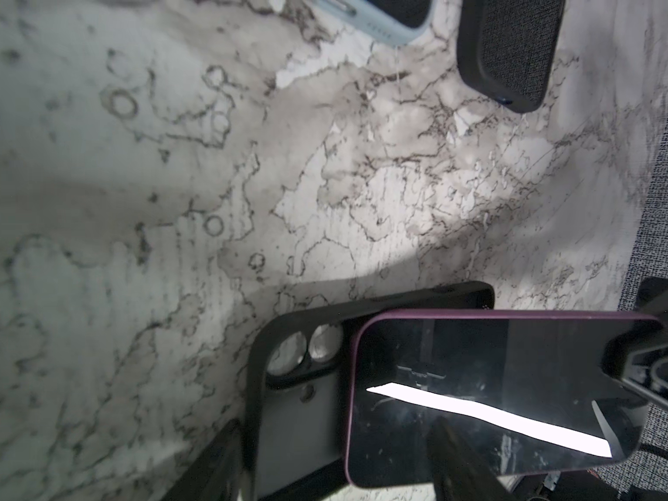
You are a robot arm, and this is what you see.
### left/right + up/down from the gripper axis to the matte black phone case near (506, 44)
Right: 7.9 centimeters, up: 11.3 centimeters.

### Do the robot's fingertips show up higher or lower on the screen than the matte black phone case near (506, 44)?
Lower.

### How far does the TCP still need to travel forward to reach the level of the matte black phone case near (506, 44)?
9.6 centimeters.

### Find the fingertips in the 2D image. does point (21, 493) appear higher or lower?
Lower.

